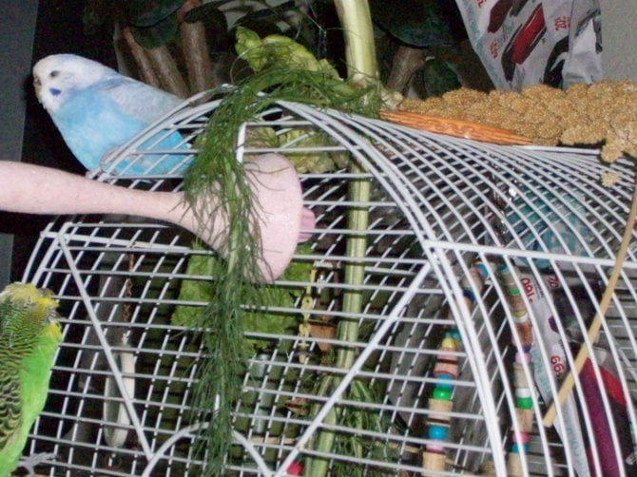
Euclidean the green feathery dill sprig at [243, 238]–the surface at [485, 112]: 0.175 m
excess range of the blue parakeet at [106, 113] relative to the green feathery dill sprig at [243, 238]: 0.173 m
more distant: the surface at [242, 188] or the surface at [485, 112]: The surface at [485, 112]
Euclidean distance the surface at [160, 20] to the blue parakeet at [106, 113]: 0.210 m
